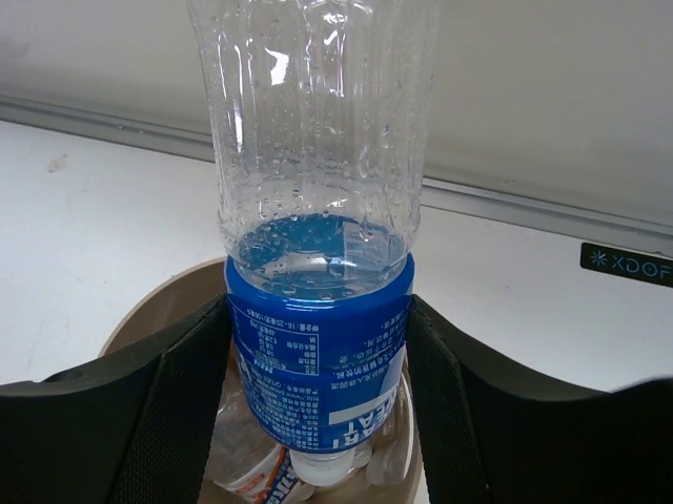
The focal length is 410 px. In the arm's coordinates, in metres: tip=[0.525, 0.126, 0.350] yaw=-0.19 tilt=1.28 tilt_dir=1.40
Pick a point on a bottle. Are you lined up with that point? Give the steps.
Bottle: pixel (314, 348)
Where the gripper would land if lowered straight down: (319, 303)
Gap right in the image: about 0.002 m
Gap up in the image: about -0.021 m
Image right, in the arm's axes = (cos(yaw), sin(yaw)) = (cos(-0.19), sin(-0.19)) = (0.982, -0.189)
Image up, in the arm's axes = (-sin(yaw), cos(yaw)) = (0.189, 0.982)
Move = gap right * image right + gap up * image up = 0.002 * (0.982, -0.189) + (-0.021) * (0.189, 0.982) = (-0.002, -0.021) m
Target = tip + move = (0.525, 0.126) + (-0.002, -0.021) = (0.523, 0.105) m
Length of the move = sqrt((-0.002)^2 + (-0.021)^2) = 0.021 m
Lined up (within 0.02 m)? 0.021 >= 0.02, so no
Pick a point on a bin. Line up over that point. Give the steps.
Bin: pixel (158, 305)
Where the gripper would land if lowered straight down: (319, 303)
Gap right in the image: about -0.112 m
Gap up in the image: about 0.027 m
Image right, in the arm's axes = (cos(yaw), sin(yaw)) = (cos(-0.19), sin(-0.19)) = (0.982, -0.189)
Image up, in the arm's axes = (-sin(yaw), cos(yaw)) = (0.189, 0.982)
Move = gap right * image right + gap up * image up = -0.112 * (0.982, -0.189) + 0.027 * (0.189, 0.982) = (-0.105, 0.048) m
Target = tip + move = (0.525, 0.126) + (-0.105, 0.048) = (0.420, 0.174) m
Length of the move = sqrt((-0.105)^2 + 0.048^2) = 0.115 m
Lined up before the move (within 0.02 m)? 0.115 >= 0.02, so no
